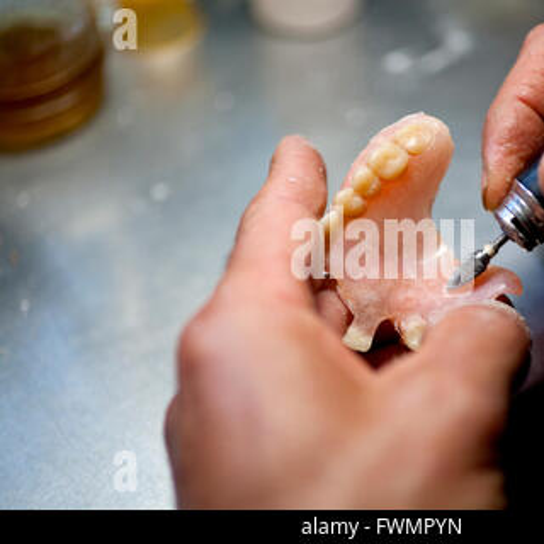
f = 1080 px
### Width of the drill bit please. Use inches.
Approx. 0.2 inches

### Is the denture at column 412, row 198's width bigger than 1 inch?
Yes

